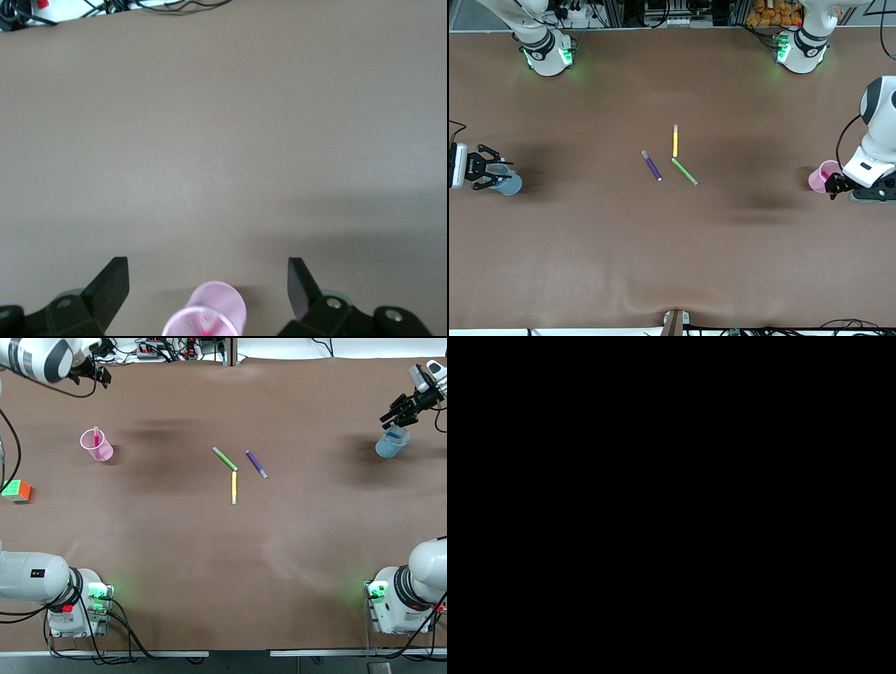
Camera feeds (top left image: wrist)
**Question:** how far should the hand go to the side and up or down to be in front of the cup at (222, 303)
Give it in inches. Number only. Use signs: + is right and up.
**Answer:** 0.2, -4.4

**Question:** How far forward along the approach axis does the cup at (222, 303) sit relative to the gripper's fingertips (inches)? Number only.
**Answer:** 6.1

